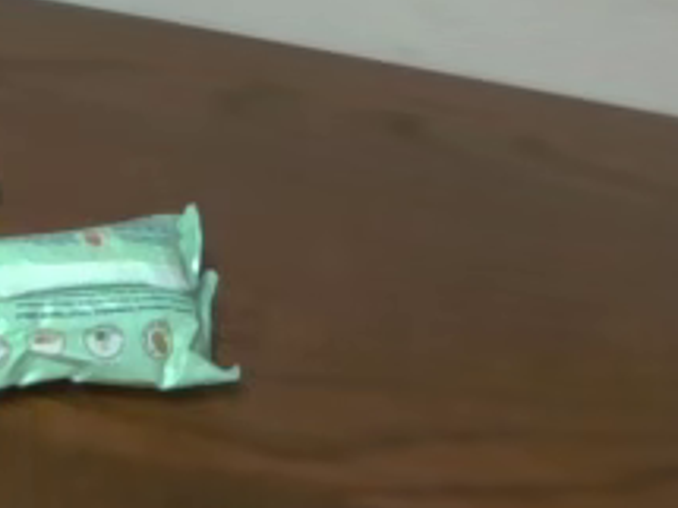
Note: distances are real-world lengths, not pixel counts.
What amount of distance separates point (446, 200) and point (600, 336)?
0.101 metres

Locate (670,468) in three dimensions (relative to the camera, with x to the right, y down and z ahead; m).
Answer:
(0.111, 0.073, 0.382)

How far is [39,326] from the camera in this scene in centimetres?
31.3

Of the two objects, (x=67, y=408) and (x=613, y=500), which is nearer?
(x=67, y=408)

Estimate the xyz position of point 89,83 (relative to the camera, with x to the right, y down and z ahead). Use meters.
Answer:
(-0.129, -0.088, 0.514)

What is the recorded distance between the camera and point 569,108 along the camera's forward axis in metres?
0.627

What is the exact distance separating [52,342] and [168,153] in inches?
7.04

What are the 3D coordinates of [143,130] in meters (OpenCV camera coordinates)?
(-0.095, -0.060, 0.486)

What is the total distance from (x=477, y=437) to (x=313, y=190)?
0.503ft

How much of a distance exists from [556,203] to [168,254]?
240 millimetres

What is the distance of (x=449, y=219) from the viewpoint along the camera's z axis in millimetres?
488

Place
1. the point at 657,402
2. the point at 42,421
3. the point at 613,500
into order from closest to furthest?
the point at 42,421, the point at 613,500, the point at 657,402

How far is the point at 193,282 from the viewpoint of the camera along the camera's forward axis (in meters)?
0.349

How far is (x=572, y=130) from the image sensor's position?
0.601 metres

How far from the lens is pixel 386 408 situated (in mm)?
368

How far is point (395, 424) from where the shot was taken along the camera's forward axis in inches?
14.31

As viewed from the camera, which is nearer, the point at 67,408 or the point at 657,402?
the point at 67,408

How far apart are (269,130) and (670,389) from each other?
0.715 feet

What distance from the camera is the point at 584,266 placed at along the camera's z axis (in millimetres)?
482

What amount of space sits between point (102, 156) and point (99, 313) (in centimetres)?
15.4

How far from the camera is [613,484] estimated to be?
0.367m

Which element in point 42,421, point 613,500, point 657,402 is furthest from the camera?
point 657,402
